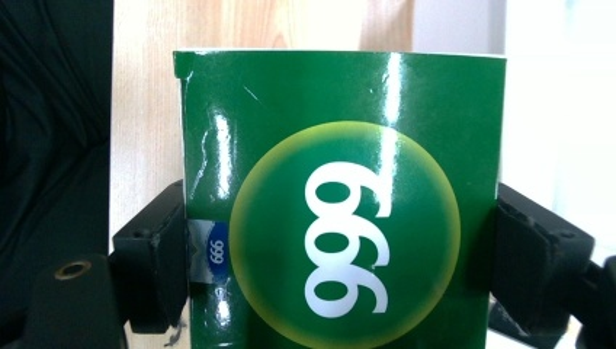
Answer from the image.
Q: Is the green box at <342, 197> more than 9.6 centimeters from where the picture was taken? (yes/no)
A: No
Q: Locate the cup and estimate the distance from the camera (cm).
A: Not visible
